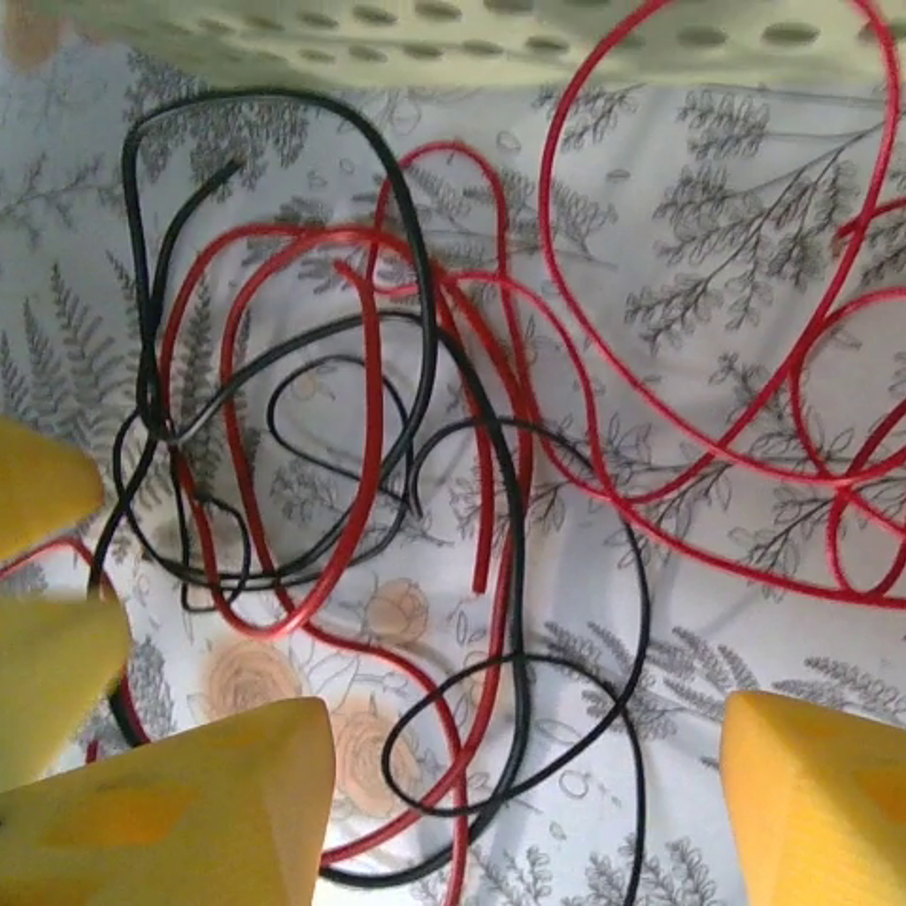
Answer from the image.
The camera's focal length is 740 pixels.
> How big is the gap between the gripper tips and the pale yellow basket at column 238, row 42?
15.9 centimetres.
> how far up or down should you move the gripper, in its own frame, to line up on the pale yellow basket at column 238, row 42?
Up by 8.6 centimetres.
